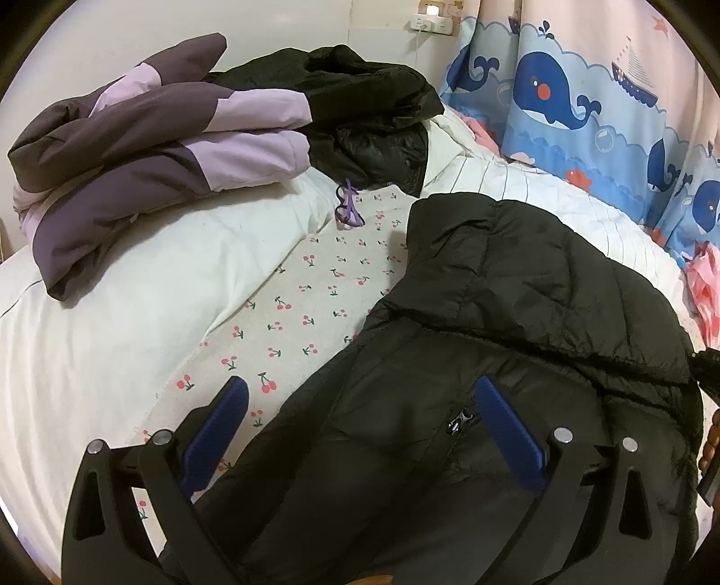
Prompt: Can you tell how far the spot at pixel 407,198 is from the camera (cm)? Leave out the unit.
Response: 46

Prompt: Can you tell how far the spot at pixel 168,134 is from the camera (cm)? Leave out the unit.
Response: 15

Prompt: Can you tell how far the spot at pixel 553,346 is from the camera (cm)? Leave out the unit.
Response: 18

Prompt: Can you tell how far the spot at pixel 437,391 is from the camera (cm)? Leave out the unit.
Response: 18

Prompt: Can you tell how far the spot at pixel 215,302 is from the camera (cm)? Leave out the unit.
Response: 22

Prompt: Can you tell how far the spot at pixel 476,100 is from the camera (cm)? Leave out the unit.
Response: 66

